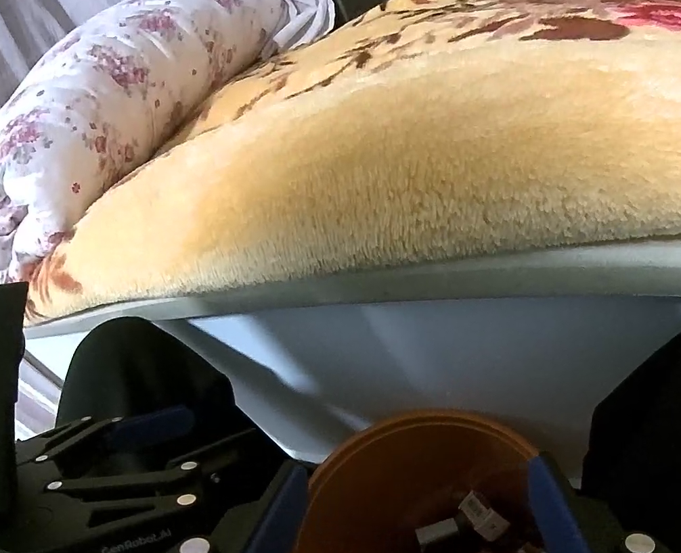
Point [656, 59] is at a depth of 4.8 inches.
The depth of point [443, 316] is 8.9 inches.
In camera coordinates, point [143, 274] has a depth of 10.0 inches.
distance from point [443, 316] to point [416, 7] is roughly 23.0 inches
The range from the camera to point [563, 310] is 7.2 inches.
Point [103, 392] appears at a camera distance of 9.8 inches.
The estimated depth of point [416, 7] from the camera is 22.5 inches.
